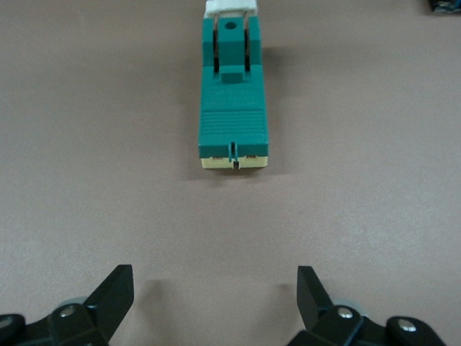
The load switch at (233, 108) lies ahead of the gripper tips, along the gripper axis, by 24 mm.
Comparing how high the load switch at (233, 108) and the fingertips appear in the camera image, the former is higher.
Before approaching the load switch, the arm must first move 10 mm to the right and 104 mm up.
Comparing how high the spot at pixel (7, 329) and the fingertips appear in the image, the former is lower.
